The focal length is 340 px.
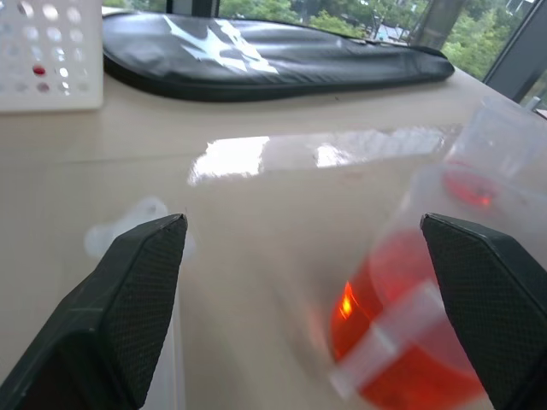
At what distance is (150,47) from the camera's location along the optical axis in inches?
14.72

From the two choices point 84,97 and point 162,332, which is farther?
point 84,97

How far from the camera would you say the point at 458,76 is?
26.76 inches

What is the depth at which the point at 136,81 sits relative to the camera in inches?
13.26

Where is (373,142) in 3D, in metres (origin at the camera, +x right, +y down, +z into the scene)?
(0.115, -0.073, 0.386)

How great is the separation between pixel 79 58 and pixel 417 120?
40.2cm

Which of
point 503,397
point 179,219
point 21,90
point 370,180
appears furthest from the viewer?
point 370,180

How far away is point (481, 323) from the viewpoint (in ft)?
0.23

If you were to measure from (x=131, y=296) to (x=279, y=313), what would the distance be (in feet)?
0.46

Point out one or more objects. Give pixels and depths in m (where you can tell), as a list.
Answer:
- beaker [410, 317]
- bag [273, 55]: 0.432 m
- small cup [491, 154]

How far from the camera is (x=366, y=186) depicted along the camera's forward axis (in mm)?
314

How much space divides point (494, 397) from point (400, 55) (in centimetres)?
60.2

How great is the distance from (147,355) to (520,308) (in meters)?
0.07

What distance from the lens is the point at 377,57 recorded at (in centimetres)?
53.4

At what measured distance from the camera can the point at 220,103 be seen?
0.37 m

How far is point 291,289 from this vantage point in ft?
0.68

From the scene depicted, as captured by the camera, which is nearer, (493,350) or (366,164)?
(493,350)

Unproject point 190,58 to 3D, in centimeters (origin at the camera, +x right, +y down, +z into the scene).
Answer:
(-9.2, -16.4, 37.2)
